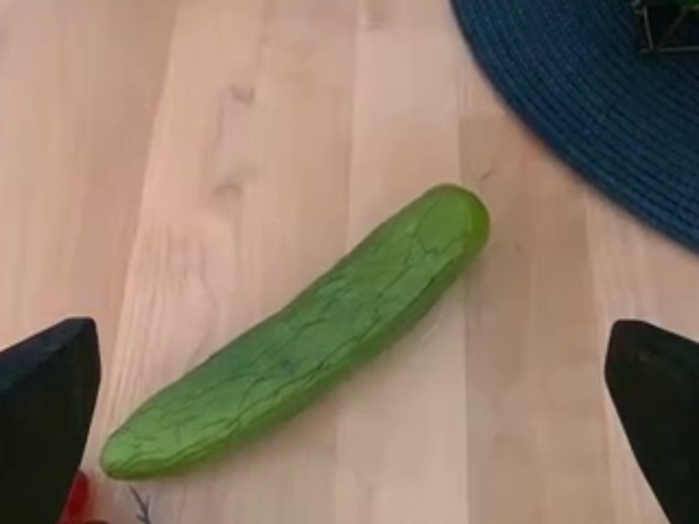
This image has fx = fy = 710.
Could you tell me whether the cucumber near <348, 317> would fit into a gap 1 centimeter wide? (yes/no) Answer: No
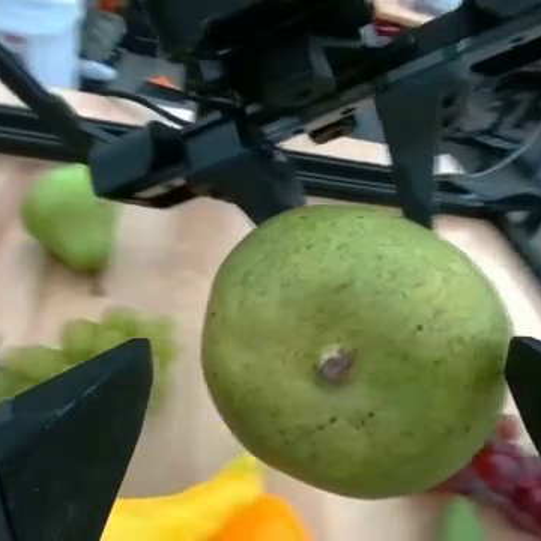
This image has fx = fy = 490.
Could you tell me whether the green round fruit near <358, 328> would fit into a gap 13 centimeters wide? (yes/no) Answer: Yes
